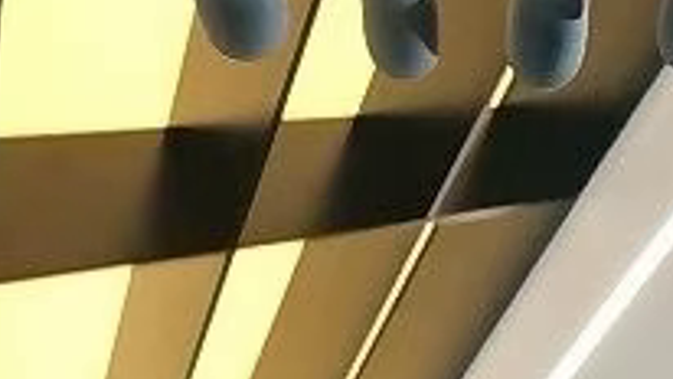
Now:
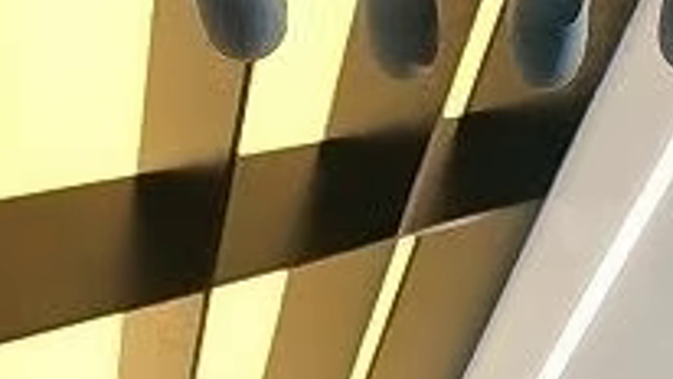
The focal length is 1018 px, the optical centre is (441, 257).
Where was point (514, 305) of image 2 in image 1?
[529, 305]
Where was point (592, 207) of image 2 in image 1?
[624, 213]
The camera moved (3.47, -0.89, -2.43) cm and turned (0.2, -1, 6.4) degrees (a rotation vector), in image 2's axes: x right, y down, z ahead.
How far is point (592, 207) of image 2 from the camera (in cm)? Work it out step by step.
Match in image 1: (624, 213)
Lens distortion: small
With the camera's turn undone = (624, 213) rotated by (-0.2, 1, -6.4) degrees = (636, 195)
Parallax in x = 636 - 592 = 44 px
Pixels from centre = 636 - 441 = 195 px
Depth = (focal length * move right - pixels from centre * move ahead) / parallax = (1018 * 3.47 - 195 * (-2.43)) / 44 = (3532.46 - (-473.85)) / 44 = 4006.31 / 44 = 91.1 cm
